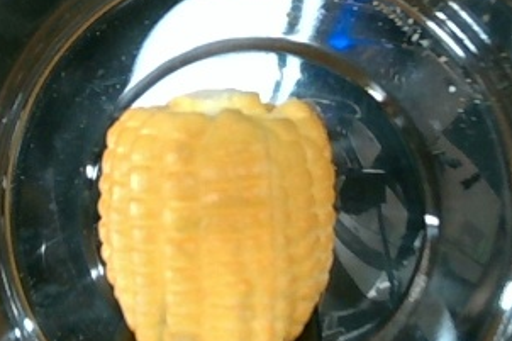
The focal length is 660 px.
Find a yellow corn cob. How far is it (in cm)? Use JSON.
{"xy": [216, 178], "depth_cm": 12.5}
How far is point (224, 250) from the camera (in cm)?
12.4
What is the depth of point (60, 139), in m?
0.23
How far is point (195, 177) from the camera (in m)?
0.12
